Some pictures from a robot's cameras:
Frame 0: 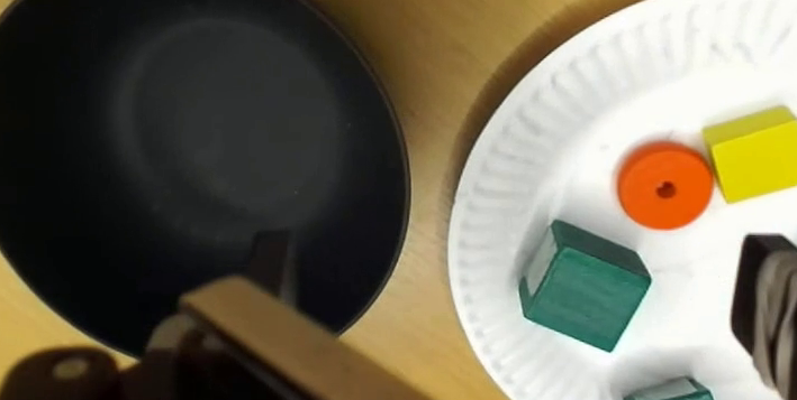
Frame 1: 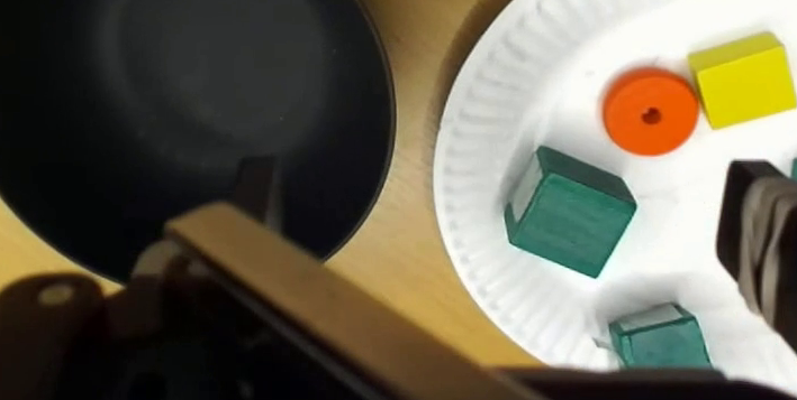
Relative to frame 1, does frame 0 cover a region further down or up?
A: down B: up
B
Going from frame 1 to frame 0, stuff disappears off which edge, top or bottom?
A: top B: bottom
B
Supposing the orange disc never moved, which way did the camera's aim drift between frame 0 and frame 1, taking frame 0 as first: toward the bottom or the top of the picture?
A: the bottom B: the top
A
